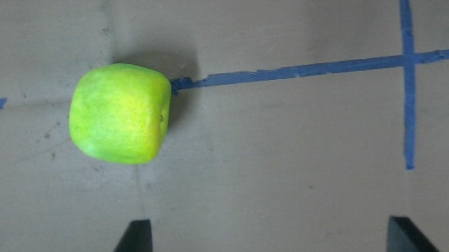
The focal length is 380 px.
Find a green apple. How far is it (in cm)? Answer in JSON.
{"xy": [121, 100], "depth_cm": 27.2}
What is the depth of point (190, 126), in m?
0.346
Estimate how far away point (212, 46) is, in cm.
33.2
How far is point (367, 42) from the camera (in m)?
0.330
